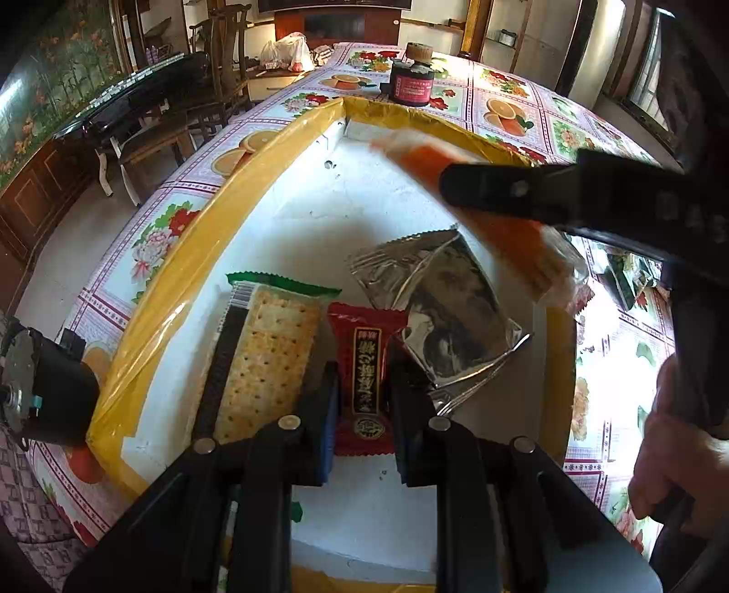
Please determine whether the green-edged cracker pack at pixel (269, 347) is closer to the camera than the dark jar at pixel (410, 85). Yes.
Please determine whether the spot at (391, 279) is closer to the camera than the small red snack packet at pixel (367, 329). No.
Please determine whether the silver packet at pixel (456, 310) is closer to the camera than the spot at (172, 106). Yes.
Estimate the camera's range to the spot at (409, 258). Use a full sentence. From where the picture was taken, the spot at (409, 258) is about 13.4cm away.
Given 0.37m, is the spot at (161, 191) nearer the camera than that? Yes.
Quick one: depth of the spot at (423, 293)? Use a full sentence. In camera coordinates, the spot at (423, 293) has a depth of 12.4cm.
